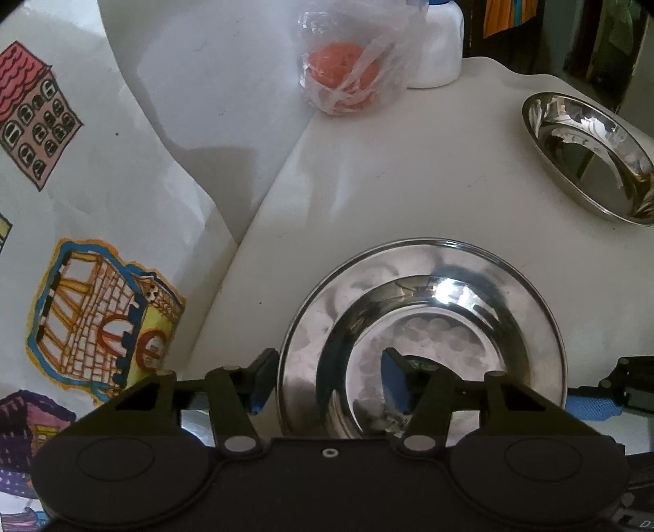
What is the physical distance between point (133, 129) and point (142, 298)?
3.80 inches

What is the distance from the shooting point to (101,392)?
13.3 cm

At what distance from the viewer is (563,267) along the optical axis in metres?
0.17

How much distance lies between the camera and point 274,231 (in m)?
0.23

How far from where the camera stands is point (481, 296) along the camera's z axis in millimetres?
162

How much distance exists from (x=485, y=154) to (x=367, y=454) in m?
0.26

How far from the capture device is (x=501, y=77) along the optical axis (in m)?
0.26

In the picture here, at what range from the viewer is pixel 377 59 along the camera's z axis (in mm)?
211

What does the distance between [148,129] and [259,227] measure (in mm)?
118

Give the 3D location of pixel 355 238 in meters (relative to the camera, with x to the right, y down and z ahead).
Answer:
(0.019, -0.031, 0.214)

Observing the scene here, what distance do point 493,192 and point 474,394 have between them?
0.601 ft

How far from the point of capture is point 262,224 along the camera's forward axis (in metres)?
0.23

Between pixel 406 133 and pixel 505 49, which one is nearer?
pixel 406 133

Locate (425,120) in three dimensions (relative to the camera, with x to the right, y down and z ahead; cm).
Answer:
(9.1, -15.2, 25.0)

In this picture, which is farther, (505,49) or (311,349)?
(505,49)

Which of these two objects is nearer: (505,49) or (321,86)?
(321,86)

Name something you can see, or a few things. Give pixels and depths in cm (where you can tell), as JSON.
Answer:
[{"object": "bagged fruit", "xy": [348, 78], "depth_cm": 22.0}, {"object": "plate", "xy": [421, 327], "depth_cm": 16.7}, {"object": "paper sheet", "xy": [102, 205], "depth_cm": 12.0}, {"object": "large bowl", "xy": [589, 160]}]

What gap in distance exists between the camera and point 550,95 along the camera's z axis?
0.655 feet
